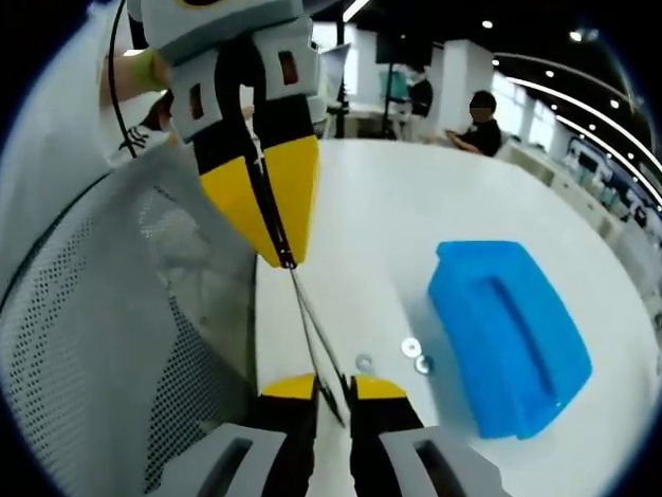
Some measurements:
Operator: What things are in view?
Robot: Grippers, a thin metal item, small metal rings, a blue plastic object, a white table, grey mesh, people, ceiling lights
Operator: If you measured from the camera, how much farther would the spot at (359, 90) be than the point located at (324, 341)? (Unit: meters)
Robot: 2.949 m
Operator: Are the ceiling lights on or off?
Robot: On
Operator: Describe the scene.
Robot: A wide-angle view shows a white table in a bright, open room, with a blue plastic object and a few small metal rings on it. Yellow-tipped gripper jaws are at the bottom, and another yellow-and-black gripper reaches in from above, with a thin metal item between them. People are visible in the background, and a grey mesh surface is on the left.
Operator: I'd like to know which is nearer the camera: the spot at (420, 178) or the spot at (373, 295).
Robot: the spot at (373, 295)
